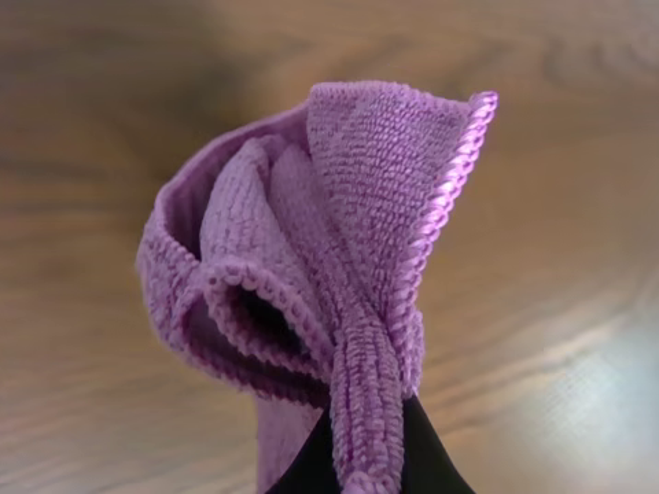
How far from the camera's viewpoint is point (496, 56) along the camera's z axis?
370mm

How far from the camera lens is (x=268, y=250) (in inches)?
3.85

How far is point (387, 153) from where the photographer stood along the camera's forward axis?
106mm

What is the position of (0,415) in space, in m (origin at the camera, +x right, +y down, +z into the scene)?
(-0.137, 0.071, 0.200)

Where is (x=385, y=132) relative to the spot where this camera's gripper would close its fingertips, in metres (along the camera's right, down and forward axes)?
(0.006, -0.062, 0.016)

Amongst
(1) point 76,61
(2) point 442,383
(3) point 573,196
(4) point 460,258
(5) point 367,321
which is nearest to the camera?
(5) point 367,321

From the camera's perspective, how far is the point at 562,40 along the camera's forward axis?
0.419m

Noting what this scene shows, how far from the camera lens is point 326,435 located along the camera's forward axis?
0.069 m

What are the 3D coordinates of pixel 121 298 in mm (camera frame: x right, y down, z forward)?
(-99, 25, 224)

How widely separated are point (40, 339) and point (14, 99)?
0.359 feet

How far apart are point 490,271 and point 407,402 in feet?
0.915

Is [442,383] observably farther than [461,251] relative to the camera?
No

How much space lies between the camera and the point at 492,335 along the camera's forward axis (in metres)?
0.329

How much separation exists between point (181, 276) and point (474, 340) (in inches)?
10.52

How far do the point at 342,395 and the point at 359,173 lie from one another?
0.177 ft

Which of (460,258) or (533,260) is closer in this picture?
(460,258)

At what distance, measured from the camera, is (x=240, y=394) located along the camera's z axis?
0.243 metres

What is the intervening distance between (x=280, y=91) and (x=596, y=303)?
33.7 centimetres

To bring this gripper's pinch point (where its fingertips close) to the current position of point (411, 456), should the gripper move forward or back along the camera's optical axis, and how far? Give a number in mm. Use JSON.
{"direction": "back", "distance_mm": 33}

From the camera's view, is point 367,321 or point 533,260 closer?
point 367,321

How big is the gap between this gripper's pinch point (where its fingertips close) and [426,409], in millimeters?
221

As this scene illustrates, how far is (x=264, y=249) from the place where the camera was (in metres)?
0.098

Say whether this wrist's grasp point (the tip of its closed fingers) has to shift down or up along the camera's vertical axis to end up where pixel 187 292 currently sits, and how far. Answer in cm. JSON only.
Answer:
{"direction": "up", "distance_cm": 2.4}

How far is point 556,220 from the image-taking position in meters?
0.381

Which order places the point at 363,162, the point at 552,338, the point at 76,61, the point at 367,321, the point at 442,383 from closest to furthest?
the point at 367,321
the point at 363,162
the point at 76,61
the point at 442,383
the point at 552,338

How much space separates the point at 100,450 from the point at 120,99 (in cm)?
16.9

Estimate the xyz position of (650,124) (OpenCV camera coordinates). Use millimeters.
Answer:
(372, -143, 482)
